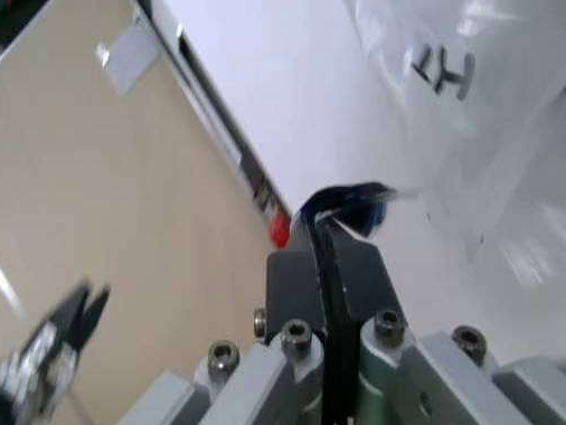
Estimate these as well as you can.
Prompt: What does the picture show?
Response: A robot gripper with grey, bolted fingers holds something thin and dark blue or black over a white surface, with clear plastic on one side and a tan surface on the other.

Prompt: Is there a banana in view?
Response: No, there isn't.

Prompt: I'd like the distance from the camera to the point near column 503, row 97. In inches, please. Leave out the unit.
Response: 11.8

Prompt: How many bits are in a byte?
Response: Eight bits.

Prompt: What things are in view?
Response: Gripper, bolts, clear plastic, a small red object, white and tan surfaces, another dark pointed tool.

